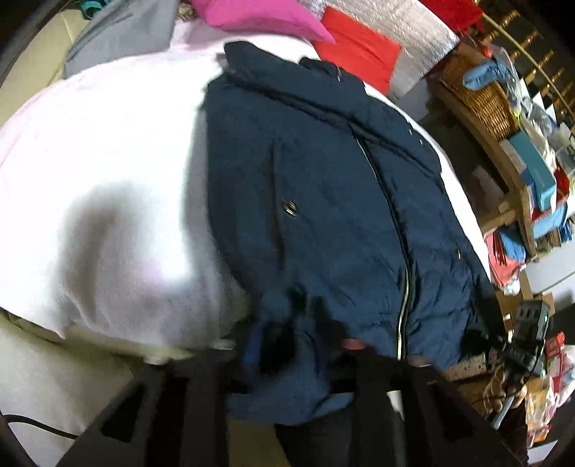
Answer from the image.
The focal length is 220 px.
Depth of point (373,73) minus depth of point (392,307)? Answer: 0.485 m
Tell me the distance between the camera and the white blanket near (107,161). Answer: 0.158 m
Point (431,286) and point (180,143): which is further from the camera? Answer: point (431,286)
